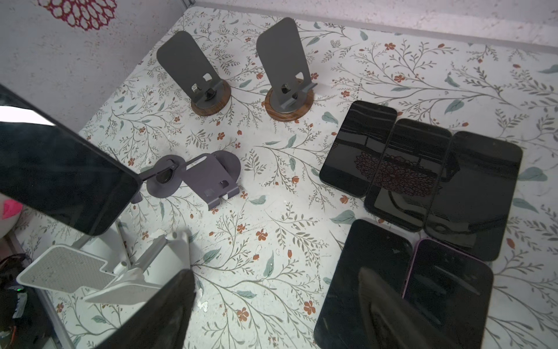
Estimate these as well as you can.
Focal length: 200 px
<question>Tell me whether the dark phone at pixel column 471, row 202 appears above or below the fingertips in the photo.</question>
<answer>above</answer>
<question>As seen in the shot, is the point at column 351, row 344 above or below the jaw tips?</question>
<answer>below</answer>
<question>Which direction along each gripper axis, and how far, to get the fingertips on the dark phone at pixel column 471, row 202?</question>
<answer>right: 23.8 cm, down: 5.3 cm, forward: 12.9 cm</answer>
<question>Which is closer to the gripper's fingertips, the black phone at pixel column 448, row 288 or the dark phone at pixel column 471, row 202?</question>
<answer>the black phone</answer>
